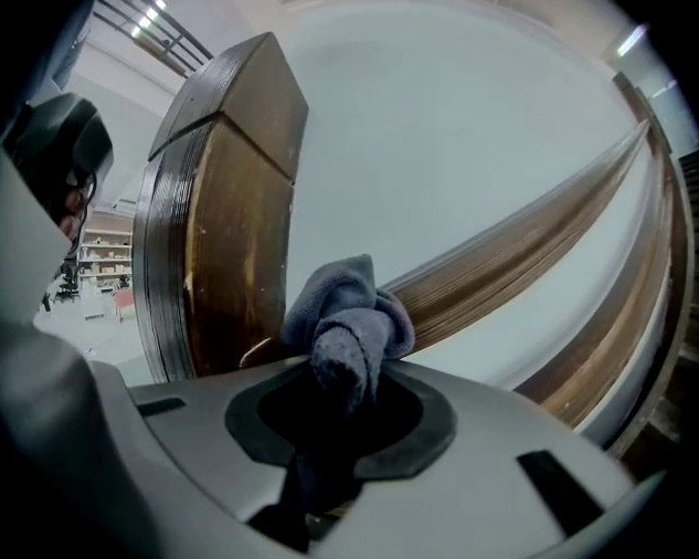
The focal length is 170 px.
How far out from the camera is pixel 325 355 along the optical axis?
0.076 metres

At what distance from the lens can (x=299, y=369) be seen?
0.081 metres

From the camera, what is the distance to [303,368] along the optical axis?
8.2 cm

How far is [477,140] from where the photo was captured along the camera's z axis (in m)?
0.161

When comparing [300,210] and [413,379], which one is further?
[300,210]

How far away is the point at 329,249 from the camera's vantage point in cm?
20.2

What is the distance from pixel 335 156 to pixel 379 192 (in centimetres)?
8.2

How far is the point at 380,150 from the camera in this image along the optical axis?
0.185 m

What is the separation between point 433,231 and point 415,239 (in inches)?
0.95

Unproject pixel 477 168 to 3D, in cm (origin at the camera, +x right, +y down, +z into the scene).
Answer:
(17.3, -14.9, 16.6)

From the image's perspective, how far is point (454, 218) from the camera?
0.581 ft

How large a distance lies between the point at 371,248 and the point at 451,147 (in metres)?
0.182

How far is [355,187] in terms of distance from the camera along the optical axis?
193mm

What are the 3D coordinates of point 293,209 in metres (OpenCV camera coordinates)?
(-0.076, -0.094, 0.207)

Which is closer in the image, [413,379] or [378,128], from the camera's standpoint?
[413,379]

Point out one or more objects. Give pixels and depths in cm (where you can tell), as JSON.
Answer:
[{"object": "cloth", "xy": [348, 318], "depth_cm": 8.3}, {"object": "handrail", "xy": [517, 261]}]

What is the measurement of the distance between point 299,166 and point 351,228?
121 millimetres
